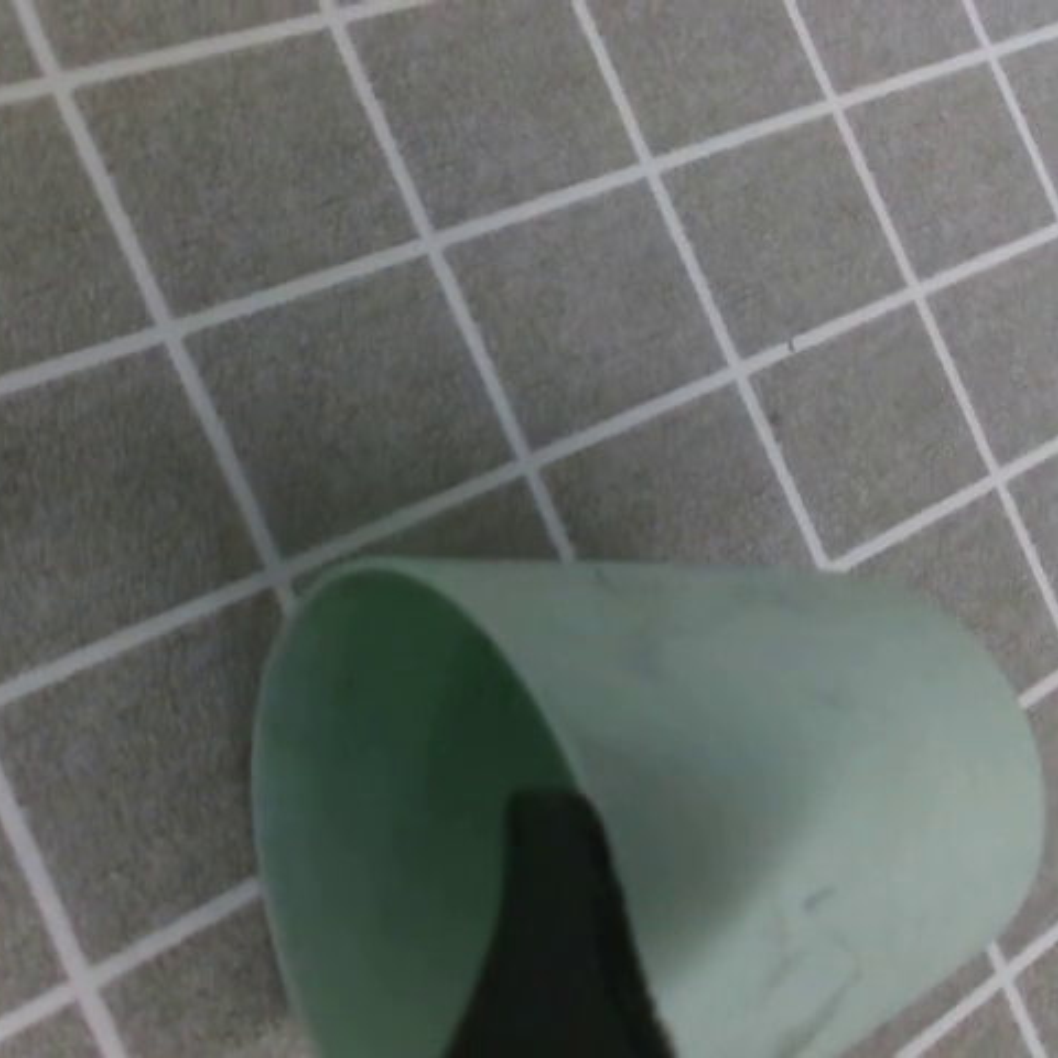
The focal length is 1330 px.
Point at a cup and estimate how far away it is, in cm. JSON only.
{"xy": [754, 728], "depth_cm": 14.9}
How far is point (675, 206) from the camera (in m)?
0.29
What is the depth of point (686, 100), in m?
0.30
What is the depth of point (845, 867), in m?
0.15
